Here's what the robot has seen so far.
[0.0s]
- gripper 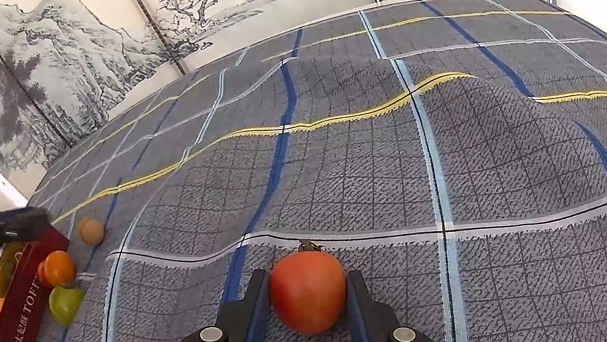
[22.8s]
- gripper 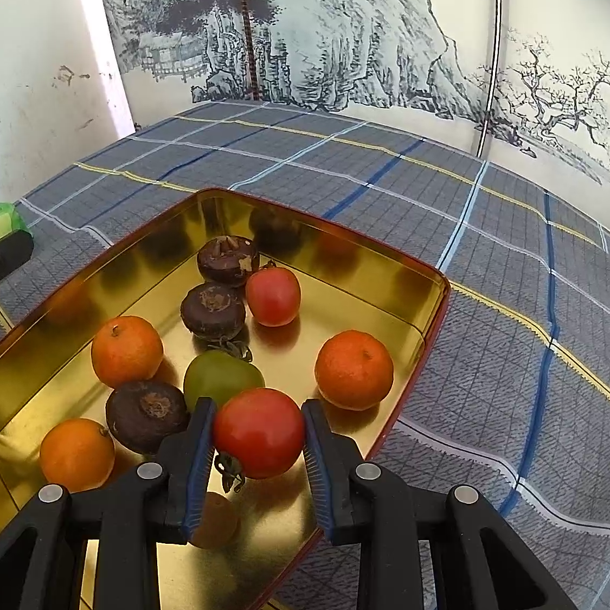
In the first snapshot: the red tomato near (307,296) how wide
roughly 3.2cm
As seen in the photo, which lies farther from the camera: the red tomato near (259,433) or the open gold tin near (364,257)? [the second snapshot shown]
My answer is the open gold tin.
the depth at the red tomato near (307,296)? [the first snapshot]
It's roughly 10.4cm from the lens.
